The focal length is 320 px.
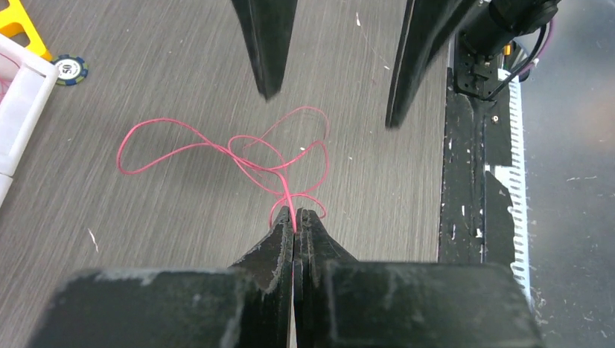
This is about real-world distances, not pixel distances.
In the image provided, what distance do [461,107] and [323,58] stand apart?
21.7 cm

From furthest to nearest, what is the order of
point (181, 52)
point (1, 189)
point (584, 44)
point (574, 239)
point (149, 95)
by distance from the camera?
point (584, 44), point (574, 239), point (181, 52), point (149, 95), point (1, 189)

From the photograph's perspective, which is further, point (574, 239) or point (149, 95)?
point (574, 239)

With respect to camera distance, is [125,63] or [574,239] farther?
[574,239]

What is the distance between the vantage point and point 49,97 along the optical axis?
0.347 metres

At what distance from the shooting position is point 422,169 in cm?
42.5

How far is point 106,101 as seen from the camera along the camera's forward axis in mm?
360

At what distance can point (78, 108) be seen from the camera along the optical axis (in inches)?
13.78

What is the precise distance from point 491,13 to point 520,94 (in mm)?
139

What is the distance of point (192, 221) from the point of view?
0.340 m

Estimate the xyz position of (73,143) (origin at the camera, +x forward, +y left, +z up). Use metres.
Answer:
(0.338, 0.250, 0.032)

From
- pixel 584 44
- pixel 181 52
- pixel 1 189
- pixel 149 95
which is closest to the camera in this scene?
pixel 1 189

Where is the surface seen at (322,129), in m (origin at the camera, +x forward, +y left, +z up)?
(0.410, -0.019, 0.057)

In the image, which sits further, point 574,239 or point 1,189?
point 574,239

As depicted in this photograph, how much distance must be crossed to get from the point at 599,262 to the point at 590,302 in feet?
0.199

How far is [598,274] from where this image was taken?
430mm

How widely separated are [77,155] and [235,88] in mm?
188

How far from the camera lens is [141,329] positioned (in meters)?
0.030

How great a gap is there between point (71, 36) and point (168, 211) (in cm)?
24.5

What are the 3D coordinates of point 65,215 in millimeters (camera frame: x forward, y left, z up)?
(315, 241, -41)

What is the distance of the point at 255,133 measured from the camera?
1.273ft

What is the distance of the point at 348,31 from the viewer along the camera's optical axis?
471 millimetres

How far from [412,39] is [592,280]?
1.621ft
